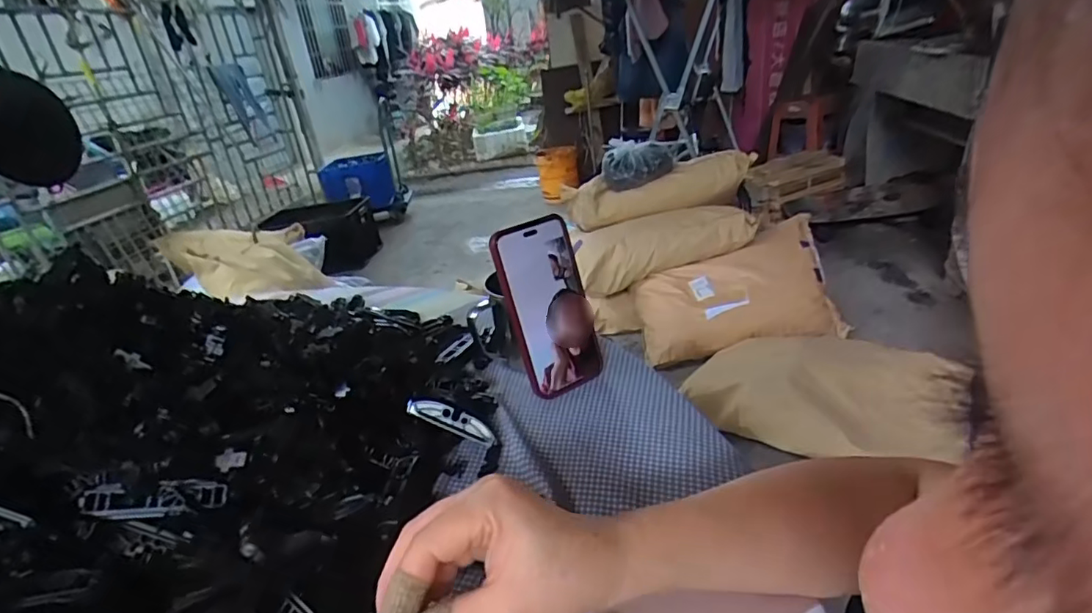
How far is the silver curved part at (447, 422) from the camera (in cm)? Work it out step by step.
Edge pixels: (408, 401), (497, 440)
True span parallel to the image plane ≈ 8.0 cm
Apparent span = √((497 − 408)² + (440 − 401)²) = 97 px
Focal length ≈ 570 px
Distance from the camera = focal length × true span / apparent span = 570 × 8.0 / 97 = 47.0 cm
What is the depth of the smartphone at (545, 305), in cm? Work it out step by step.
Edge pixels: (525, 221), (573, 389)
True span parallel to the image plane ≈ 15.8 cm
Apparent span = √((573 − 525)² + (389 − 221)²) = 175 px
Distance from the camera = focal length × true span / apparent span = 570 × 15.8 / 175 = 51.5 cm
